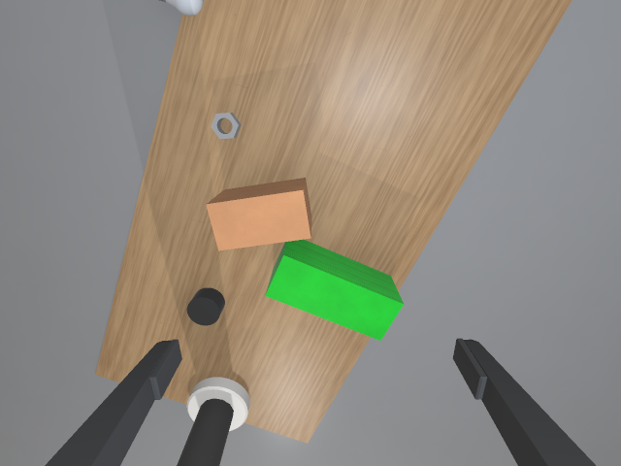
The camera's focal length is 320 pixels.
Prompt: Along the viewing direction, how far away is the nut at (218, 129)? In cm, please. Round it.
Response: The depth of the nut at (218, 129) is 34 cm.

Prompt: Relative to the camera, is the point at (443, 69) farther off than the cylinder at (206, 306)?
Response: Nope

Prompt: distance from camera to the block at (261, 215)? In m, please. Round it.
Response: From the lens, the block at (261, 215) is about 0.32 m away.

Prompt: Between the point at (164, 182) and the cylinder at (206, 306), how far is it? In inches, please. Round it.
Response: From the cylinder at (206, 306) to the point at (164, 182) it is 6 in.

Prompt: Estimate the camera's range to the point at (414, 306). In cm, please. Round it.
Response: Looking through the camera, the point at (414, 306) is about 43 cm away.

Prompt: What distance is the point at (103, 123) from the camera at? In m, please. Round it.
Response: Relative to the camera, the point at (103, 123) sits at a depth of 0.36 m.

